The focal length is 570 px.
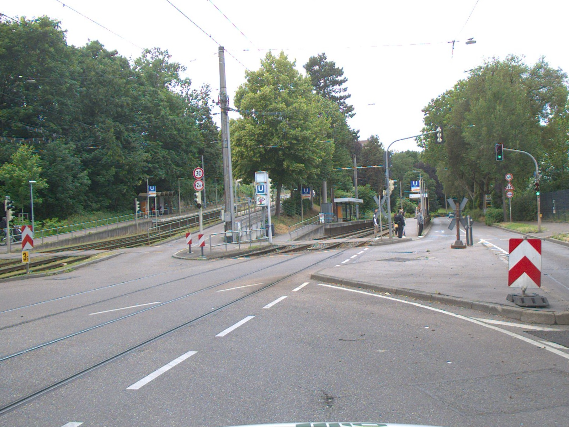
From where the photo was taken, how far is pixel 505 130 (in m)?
50.6

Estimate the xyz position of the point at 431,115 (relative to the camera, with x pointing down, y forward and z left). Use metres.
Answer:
(-12.77, 77.63, -20.09)

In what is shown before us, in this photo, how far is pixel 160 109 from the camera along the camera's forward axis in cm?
6962

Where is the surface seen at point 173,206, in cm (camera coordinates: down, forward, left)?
(-84, 7363, 1412)

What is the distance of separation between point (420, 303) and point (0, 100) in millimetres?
60014

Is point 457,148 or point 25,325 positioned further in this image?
point 457,148

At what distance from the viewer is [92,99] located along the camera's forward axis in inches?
2292

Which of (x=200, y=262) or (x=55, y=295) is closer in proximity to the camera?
(x=55, y=295)

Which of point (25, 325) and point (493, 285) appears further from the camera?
point (493, 285)

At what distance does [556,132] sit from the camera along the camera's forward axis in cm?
5796

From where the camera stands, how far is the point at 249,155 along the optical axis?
152 ft

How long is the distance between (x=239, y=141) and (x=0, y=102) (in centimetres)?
2846

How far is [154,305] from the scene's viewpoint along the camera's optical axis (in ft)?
36.4

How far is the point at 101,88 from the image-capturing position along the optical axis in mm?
61513

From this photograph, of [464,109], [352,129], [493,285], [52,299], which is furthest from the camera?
[352,129]

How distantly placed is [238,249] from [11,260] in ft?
37.8

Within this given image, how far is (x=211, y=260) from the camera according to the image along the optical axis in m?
23.6

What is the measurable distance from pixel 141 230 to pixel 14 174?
12.9m

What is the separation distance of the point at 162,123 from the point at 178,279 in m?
55.6

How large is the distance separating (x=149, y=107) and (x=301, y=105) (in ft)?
97.5

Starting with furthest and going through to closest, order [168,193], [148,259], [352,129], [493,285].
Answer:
[352,129]
[168,193]
[148,259]
[493,285]

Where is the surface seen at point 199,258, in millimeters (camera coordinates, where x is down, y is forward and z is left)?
(1807, 24456, 3587)

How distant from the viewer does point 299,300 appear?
34.6 feet
